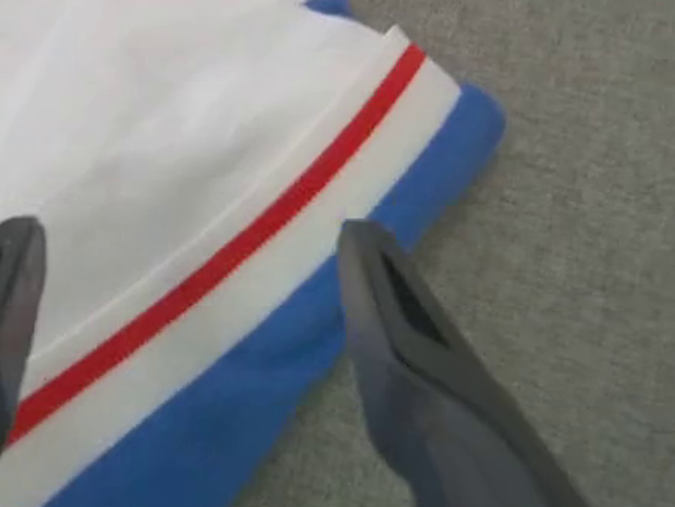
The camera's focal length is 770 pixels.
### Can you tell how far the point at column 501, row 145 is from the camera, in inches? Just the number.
6.7

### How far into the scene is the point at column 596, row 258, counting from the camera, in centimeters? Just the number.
16.5

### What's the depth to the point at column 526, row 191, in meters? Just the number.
0.168

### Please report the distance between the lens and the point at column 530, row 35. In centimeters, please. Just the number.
18.4

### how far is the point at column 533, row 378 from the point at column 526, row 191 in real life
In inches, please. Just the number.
1.5

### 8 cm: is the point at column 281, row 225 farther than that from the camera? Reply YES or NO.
YES

